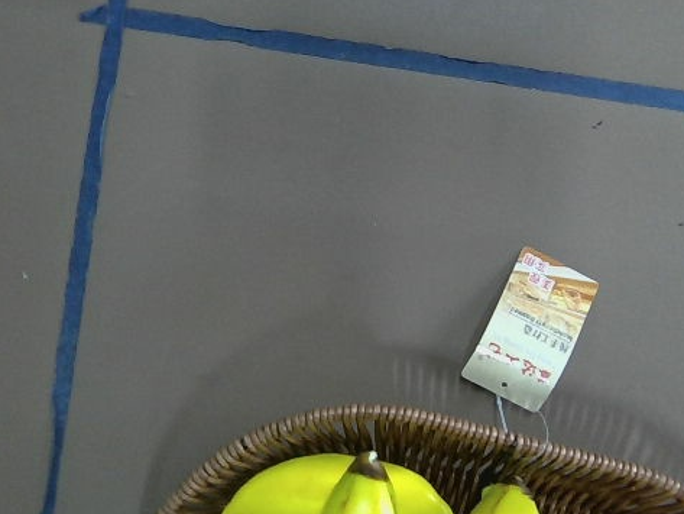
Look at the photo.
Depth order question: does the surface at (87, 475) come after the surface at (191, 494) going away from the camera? Yes.
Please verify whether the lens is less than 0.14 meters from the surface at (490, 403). No.
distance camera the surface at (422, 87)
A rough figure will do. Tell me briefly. The depth is 0.33 meters.
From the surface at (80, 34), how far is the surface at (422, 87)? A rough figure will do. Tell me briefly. Just about 0.17 meters.
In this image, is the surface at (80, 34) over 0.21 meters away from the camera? Yes.
